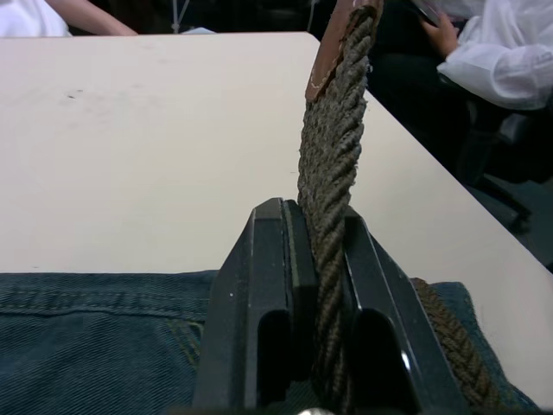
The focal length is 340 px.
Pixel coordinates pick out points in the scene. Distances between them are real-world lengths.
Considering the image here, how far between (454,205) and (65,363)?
0.787 ft

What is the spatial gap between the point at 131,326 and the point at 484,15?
1089 millimetres

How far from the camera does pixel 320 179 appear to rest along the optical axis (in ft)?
0.236

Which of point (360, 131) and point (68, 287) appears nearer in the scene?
point (360, 131)

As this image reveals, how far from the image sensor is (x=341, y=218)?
6.5 cm

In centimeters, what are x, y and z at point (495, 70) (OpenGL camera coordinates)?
(50.2, 31.2, -77.1)

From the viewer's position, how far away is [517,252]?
0.680ft

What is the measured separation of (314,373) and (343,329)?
0.010m

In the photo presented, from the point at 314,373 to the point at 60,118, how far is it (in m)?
0.308

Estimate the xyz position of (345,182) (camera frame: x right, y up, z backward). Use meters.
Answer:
(0.013, 0.005, -0.065)

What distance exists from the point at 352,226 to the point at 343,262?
0.011m

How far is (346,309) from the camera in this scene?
0.059 meters

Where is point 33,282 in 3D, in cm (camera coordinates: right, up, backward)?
(-11.4, -3.5, -15.9)

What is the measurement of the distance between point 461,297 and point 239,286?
0.157 m

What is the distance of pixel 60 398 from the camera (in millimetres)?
128

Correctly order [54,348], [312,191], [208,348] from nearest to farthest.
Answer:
1. [208,348]
2. [312,191]
3. [54,348]

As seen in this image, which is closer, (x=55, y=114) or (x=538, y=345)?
(x=538, y=345)

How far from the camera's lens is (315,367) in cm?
6.2

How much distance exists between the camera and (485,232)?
21.9cm

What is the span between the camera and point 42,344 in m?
0.140

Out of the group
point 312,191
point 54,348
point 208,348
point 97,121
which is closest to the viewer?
point 208,348

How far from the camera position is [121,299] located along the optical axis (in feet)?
0.512

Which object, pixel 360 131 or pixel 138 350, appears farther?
pixel 138 350
